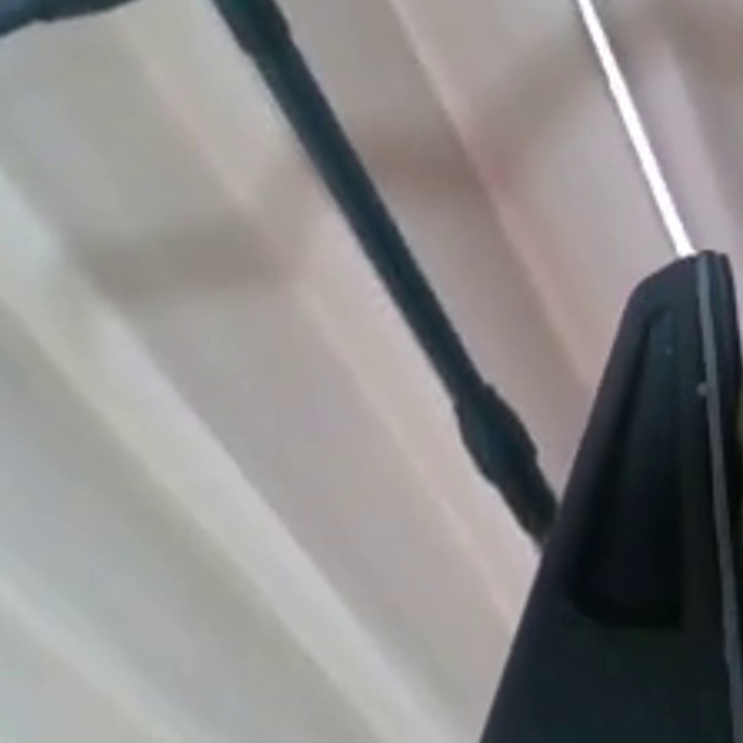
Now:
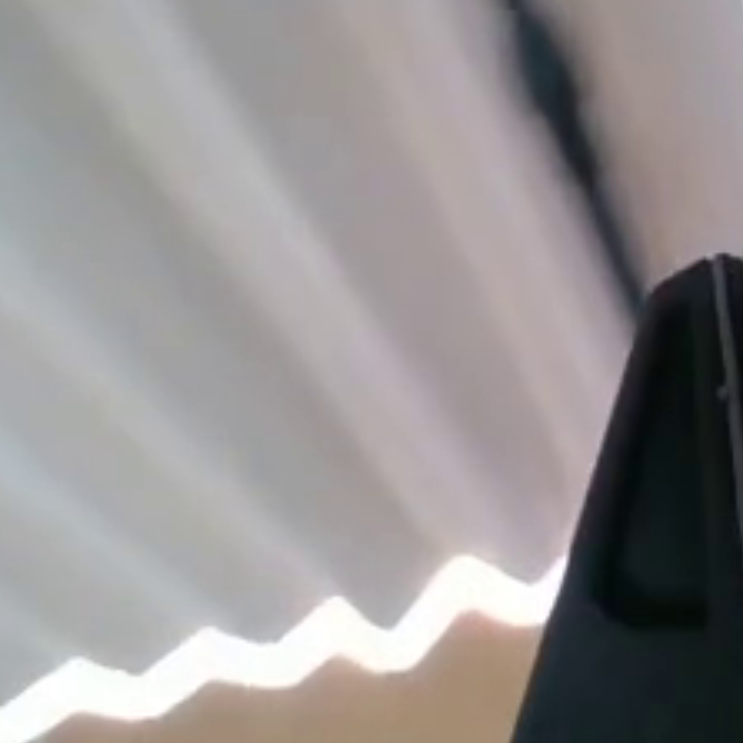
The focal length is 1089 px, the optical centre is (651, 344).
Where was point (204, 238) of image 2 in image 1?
[199, 553]
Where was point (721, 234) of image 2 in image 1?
hidden
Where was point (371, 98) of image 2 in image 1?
[349, 417]
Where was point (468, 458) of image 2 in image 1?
[465, 734]
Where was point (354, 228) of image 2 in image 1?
[340, 530]
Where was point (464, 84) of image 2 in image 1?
[434, 399]
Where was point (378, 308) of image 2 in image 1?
[367, 601]
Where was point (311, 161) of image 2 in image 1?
[297, 475]
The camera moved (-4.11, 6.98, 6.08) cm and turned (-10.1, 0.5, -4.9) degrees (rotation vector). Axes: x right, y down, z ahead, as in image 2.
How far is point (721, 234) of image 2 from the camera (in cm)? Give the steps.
Same point in image 1: hidden, so can't triangulate
Estimated depth ≈ 94.0 cm
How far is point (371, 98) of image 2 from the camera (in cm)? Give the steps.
Same point in image 1: (349, 417)
Lens distortion: small
With the camera's turn undone = (349, 417) rotated by (10.1, -0.5, 4.9) degrees = (340, 198)
Shift in y = 198 - 98 = 100 px
Pixels from centre = 198 - 344 = -146 px
Depth = (focal length · move down - pixels from centre · move ahead) / shift = (1089 · 6.98 - (-146) · 6.08) / 100 = (7601.22 - (-887.68)) / 100 = 8488.9 / 100 = 84.9 cm
